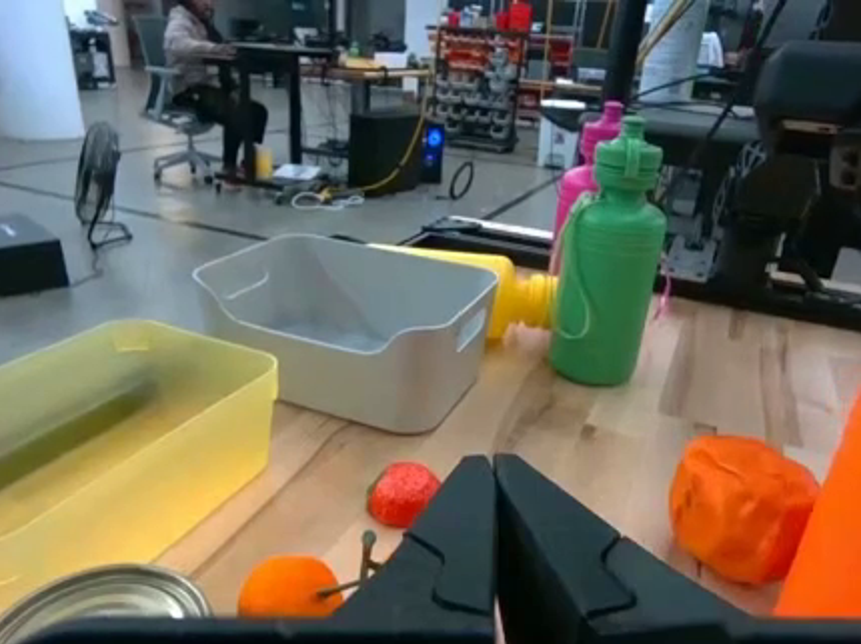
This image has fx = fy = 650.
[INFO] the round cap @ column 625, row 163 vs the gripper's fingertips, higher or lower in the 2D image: Higher.
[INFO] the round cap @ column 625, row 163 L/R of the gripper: Right.
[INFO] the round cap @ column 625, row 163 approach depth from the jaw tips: 14.5 inches.
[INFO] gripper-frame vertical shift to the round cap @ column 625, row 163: 1.4 inches up.
